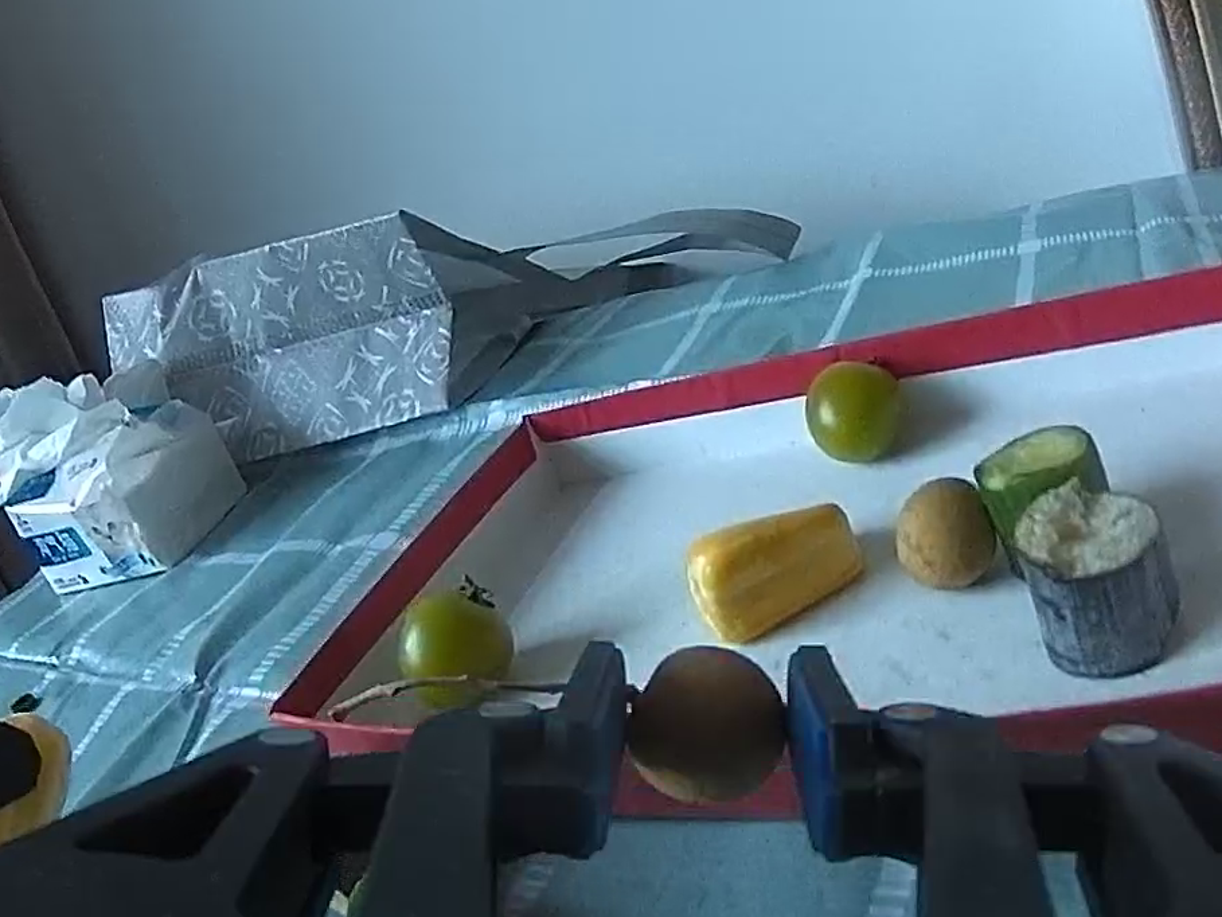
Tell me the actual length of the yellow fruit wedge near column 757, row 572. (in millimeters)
It's about 49 millimeters long.
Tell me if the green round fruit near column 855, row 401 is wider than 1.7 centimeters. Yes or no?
Yes
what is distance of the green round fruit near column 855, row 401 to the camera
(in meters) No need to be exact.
Maybe 0.33 meters.
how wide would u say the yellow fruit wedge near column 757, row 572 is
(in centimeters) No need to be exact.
Best guess: 3 centimeters.
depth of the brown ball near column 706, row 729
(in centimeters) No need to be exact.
About 12 centimeters.
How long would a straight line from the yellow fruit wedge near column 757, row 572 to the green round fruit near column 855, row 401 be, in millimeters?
About 86 millimeters, straight-line.
